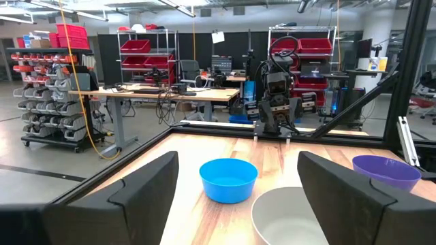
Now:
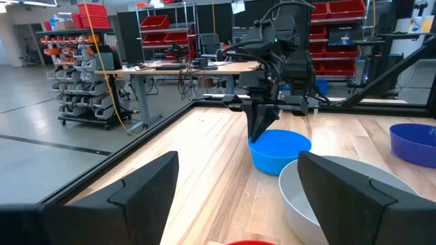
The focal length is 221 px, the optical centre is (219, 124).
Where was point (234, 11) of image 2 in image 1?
[214, 41]
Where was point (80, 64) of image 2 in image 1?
[53, 83]
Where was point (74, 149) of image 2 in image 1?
[36, 173]
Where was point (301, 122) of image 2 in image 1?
[274, 151]
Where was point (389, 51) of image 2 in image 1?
[353, 85]
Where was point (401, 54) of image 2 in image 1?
[363, 89]
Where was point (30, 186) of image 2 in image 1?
out of view
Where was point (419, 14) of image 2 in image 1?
[375, 55]
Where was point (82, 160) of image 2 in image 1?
[44, 186]
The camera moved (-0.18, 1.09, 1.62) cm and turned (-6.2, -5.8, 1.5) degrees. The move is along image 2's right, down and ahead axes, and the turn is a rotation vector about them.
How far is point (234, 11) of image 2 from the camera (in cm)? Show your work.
In image 1: (214, 41)
Lens distortion: small
Corrected for the turn = (214, 41) rotated by (6.2, 5.8, -1.5) degrees = (234, 12)
Disparity in y = 12 − 11 = 1 px, too small to triangulate
Depth by eye ≈ 437.9 cm
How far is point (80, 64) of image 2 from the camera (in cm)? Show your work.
In image 1: (53, 83)
Lens distortion: small
Corrected for the turn = (53, 83) rotated by (6.2, 5.8, -1.5) degrees = (81, 65)
Disparity in x = 81 − 80 = 1 px, too small to triangulate
Depth by eye ≈ 273.6 cm
